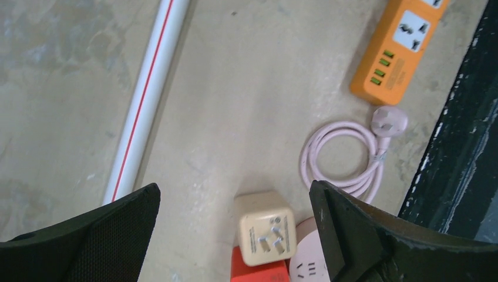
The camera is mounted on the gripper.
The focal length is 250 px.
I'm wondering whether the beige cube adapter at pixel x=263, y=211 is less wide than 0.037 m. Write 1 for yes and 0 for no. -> 0
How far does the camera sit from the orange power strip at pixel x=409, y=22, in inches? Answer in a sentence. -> The depth of the orange power strip at pixel x=409, y=22 is 10.4 in.
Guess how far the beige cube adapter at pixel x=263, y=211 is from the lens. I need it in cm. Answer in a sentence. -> The beige cube adapter at pixel x=263, y=211 has a depth from the camera of 24.8 cm.
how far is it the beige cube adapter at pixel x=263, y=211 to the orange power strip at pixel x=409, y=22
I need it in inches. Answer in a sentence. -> The beige cube adapter at pixel x=263, y=211 and the orange power strip at pixel x=409, y=22 are 9.8 in apart.
